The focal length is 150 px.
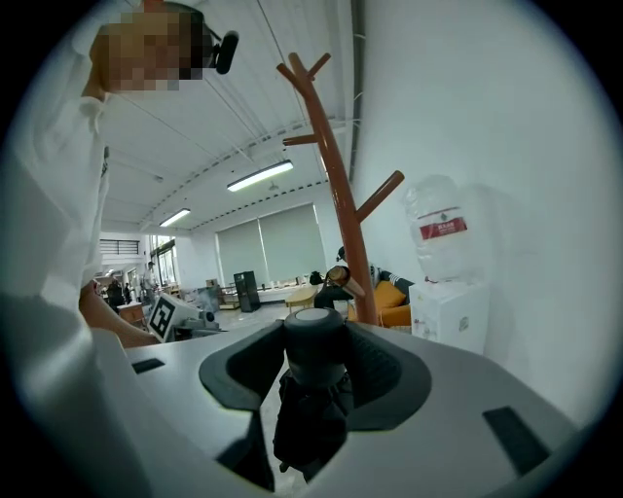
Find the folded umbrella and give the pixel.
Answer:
(312, 421)

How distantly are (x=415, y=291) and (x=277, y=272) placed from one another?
356.8 cm

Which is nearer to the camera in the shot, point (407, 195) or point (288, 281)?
point (407, 195)

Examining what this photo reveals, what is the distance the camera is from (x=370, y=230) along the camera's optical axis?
2633 millimetres

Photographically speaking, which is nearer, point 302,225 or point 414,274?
point 414,274

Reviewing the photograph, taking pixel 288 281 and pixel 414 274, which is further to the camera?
pixel 288 281

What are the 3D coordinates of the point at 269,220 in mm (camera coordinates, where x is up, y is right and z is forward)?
(749, -1201, 3821)

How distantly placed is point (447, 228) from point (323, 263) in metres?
3.280

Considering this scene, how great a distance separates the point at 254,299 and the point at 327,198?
10.510 ft

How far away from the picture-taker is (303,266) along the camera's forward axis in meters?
3.764

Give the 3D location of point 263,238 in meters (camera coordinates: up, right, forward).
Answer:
(0.251, -1.367, 3.849)

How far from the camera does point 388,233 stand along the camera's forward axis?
5.758ft

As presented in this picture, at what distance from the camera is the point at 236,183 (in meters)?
2.143

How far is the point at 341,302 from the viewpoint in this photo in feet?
7.280

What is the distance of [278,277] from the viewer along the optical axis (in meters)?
3.850

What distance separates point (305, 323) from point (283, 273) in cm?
387.2

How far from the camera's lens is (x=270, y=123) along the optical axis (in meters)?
1.563

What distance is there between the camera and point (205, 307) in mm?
3616
